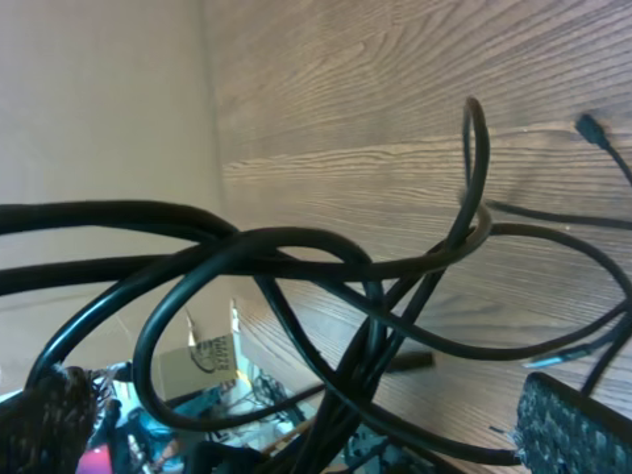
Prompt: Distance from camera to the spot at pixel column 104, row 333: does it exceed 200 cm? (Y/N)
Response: N

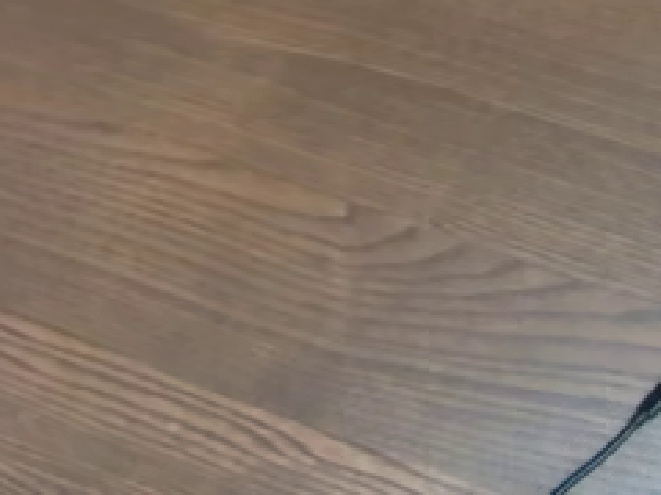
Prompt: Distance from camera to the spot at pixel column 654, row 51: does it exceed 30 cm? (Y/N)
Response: Y

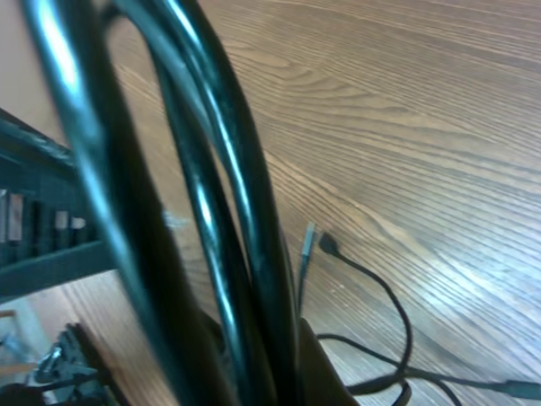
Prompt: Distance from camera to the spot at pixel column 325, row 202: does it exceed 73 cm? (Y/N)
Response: N

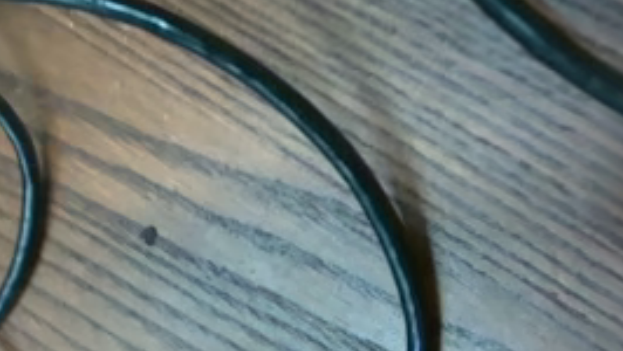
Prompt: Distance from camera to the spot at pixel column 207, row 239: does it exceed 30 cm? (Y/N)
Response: N

